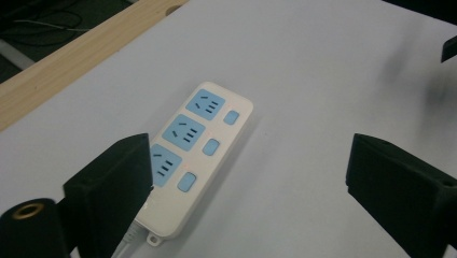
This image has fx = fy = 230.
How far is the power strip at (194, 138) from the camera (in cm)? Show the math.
Actual size ~ 16.3 cm
Endpoints: (143, 225), (224, 89)
Size in pixels = sqrt((224 - 143)**2 + (225 - 89)**2) = 158 px
Depth = focal length * actual size / size in pixels = 230 * 16.3 / 158 = 23.7 cm
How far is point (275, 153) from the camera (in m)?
0.268
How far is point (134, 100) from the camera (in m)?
0.295
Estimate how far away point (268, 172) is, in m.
0.256
